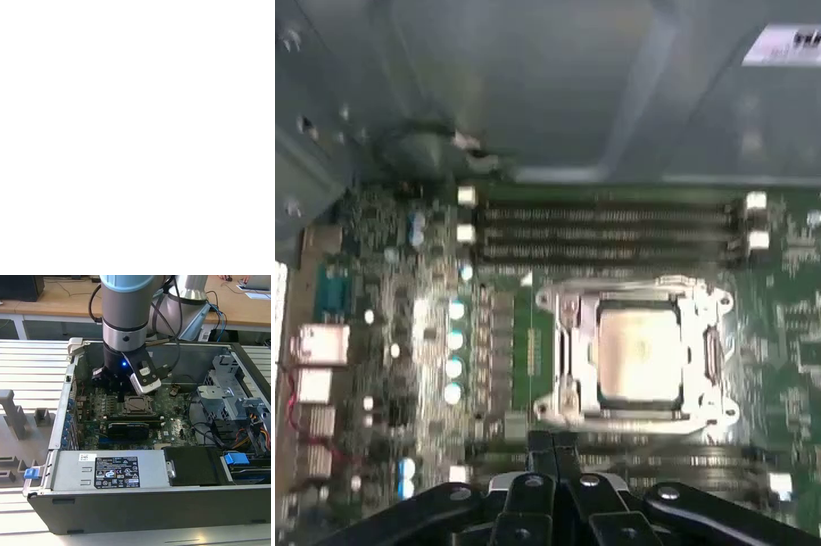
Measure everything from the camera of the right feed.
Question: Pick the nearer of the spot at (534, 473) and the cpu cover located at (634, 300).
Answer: The spot at (534, 473)

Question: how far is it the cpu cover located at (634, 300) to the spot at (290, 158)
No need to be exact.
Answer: 17cm

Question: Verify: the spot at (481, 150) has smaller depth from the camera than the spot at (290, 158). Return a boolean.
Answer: False

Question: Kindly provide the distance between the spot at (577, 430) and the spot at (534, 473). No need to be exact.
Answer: 11cm

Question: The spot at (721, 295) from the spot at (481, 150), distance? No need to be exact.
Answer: 14cm

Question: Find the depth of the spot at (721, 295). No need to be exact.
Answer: 24cm

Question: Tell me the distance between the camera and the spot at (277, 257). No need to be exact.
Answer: 19cm

